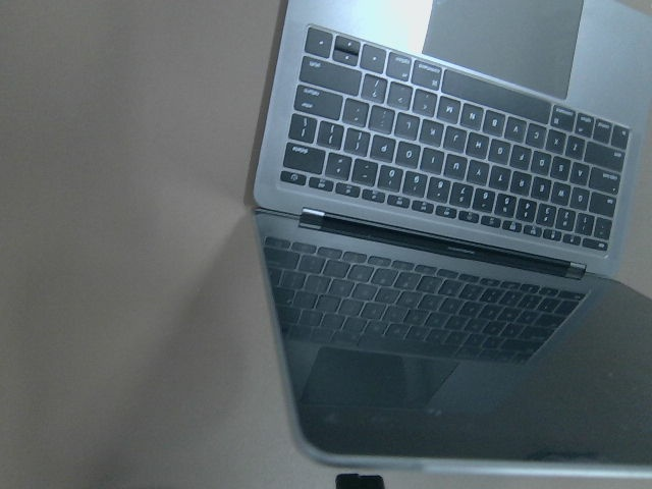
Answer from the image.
[INFO] estimated 3D distance, pixel (x=227, y=369) to pixel (x=12, y=456): 5.3 inches
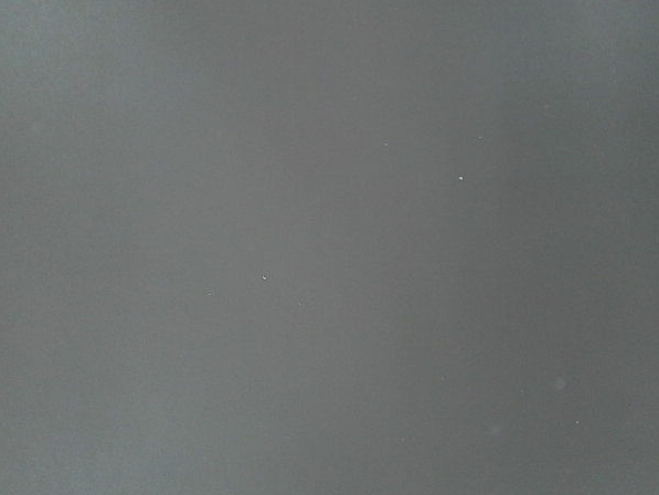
[INFO] estimated 3D distance, pixel (x=553, y=132) to pixel (x=51, y=192): 16.4 inches
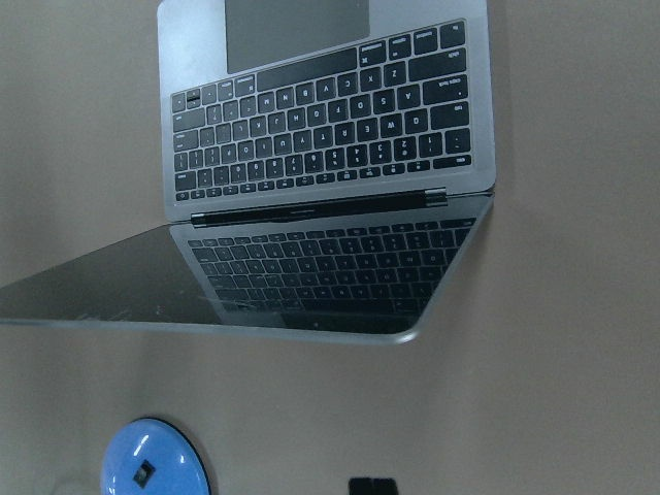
[INFO] estimated 3D distance, pixel (x=607, y=342) to pixel (x=442, y=47): 8.8 inches
